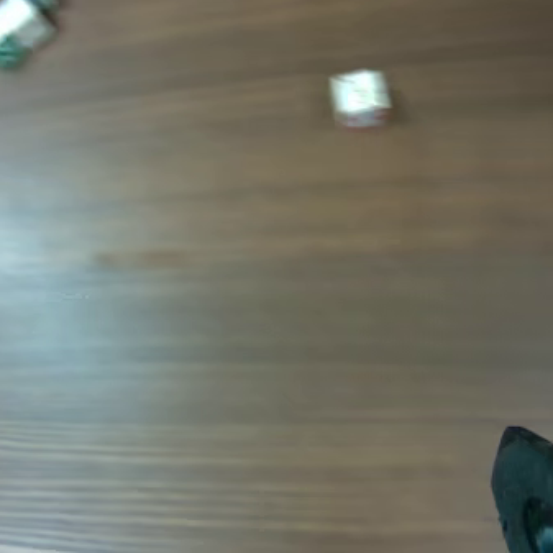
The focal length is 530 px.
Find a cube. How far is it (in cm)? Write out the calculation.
Position in the image: (358, 87)
Edges: (356, 71), (365, 126)
Apparent size = √((365 − 356)² + (126 − 71)²) = 56 px
Actual size ≈ 4.2 cm
Depth = focal length × actual size ÷ apparent size = 530 × 4.2 ÷ 56 = 39.8 cm
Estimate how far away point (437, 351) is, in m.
0.378
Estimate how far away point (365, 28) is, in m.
0.439
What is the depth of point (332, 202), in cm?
41.5
